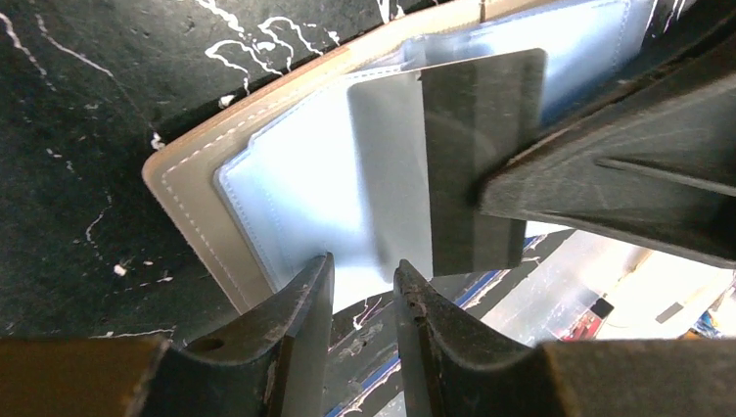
As far as I can tell, the point at 324,71 is 10.6 centimetres from the camera.
As far as I can tell, the point at 701,136 is 11.5 centimetres from the camera.
As far as I can tell, the point at 416,130 is 12.3 centimetres from the camera.
As far as I can tell, the point at 299,294 is 10.3 centimetres from the camera.
As far as I can tell, the point at 325,128 is 11.3 centimetres from the camera.
As far as I can tell, the point at 311,6 is 9.7 centimetres from the camera.
